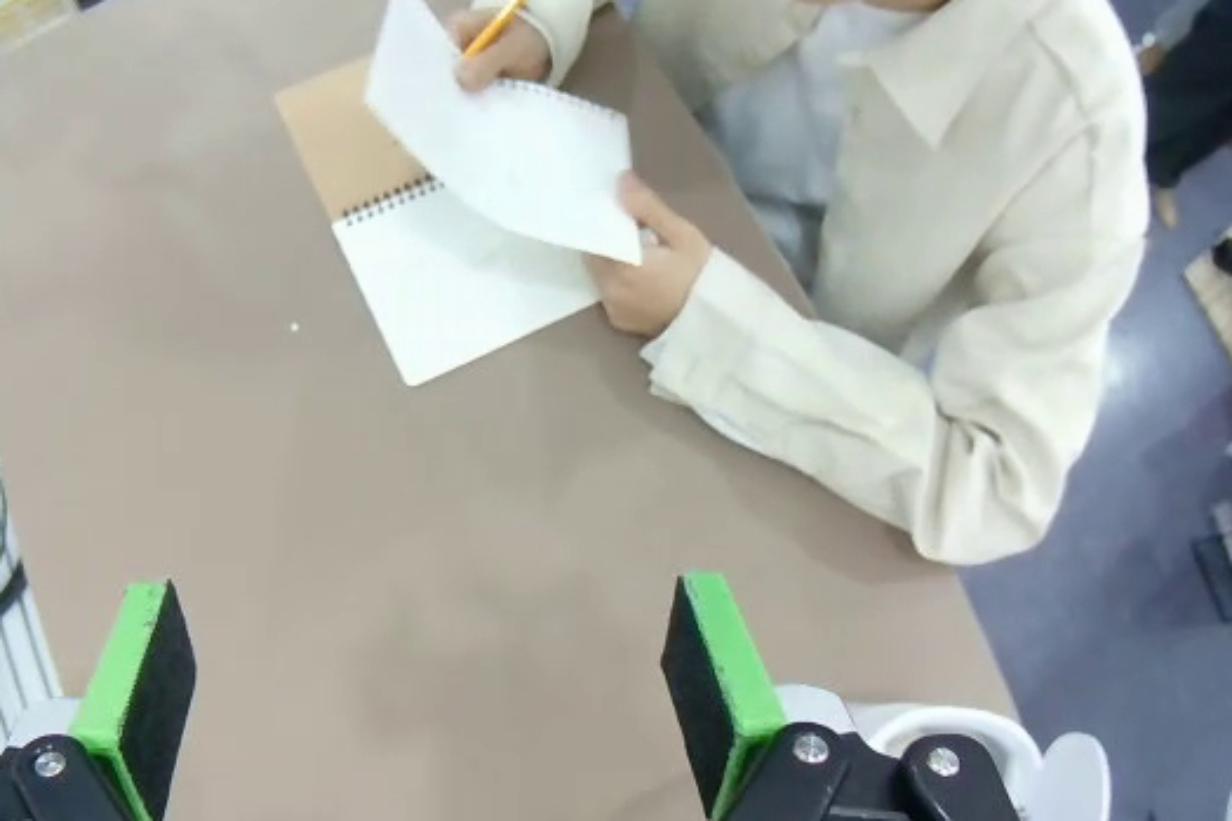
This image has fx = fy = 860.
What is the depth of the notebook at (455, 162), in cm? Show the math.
Real size: about 20.3 cm
Endpoints: (332, 221), (585, 101)
Apparent size = sqrt((585 - 332)^2 + (221 - 101)^2) = 280 px
Depth = focal length * real size / apparent size = 860 * 20.3 / 280 = 62.4 cm
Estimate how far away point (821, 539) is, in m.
0.542
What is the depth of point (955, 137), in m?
0.448
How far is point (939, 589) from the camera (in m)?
0.531
